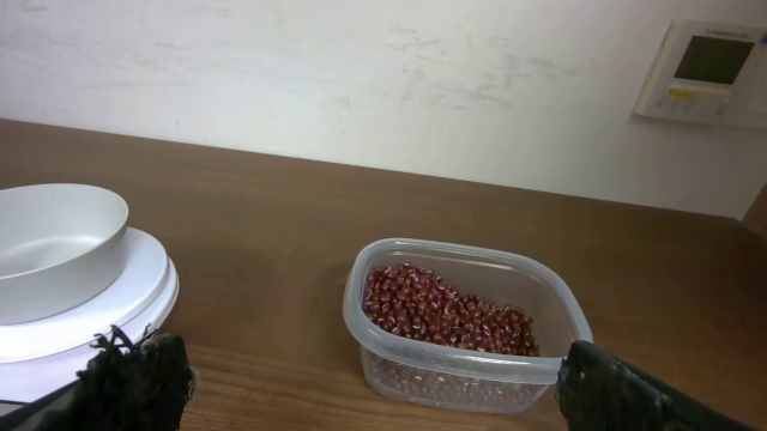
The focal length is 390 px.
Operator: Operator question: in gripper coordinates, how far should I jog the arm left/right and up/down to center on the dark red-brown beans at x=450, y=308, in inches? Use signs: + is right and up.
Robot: [1.9, -4.1]
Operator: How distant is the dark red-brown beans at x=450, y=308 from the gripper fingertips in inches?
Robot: 7.5
